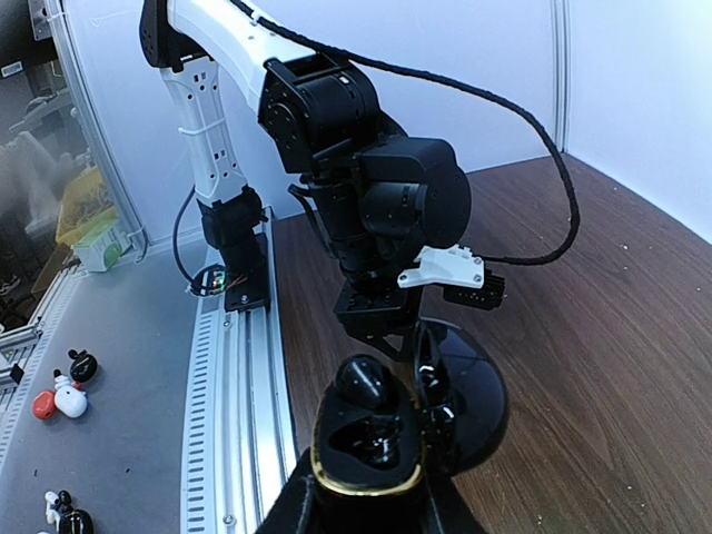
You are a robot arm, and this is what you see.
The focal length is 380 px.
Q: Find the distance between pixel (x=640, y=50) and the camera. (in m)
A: 0.499 meters
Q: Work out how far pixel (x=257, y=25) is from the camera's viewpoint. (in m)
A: 0.257 meters
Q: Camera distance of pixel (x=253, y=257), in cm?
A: 56.8 centimeters
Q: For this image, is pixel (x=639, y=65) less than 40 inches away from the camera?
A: yes
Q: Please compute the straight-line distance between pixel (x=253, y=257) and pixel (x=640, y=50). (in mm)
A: 804 millimeters
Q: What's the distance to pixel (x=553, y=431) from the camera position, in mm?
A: 304 millimeters
